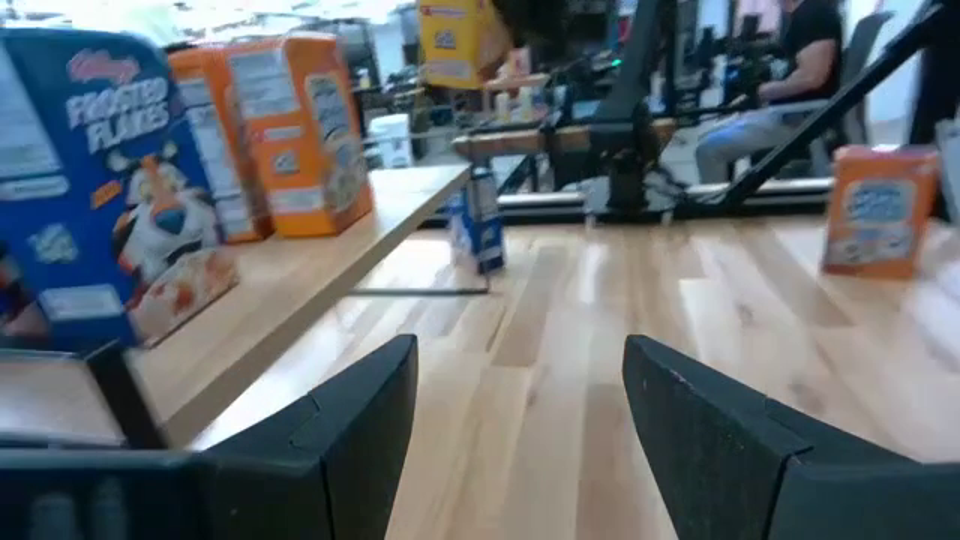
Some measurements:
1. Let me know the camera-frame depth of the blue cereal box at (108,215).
About 18.4 cm.
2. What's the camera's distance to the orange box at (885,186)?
About 44.5 cm.
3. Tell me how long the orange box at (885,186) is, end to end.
About 12.2 cm.
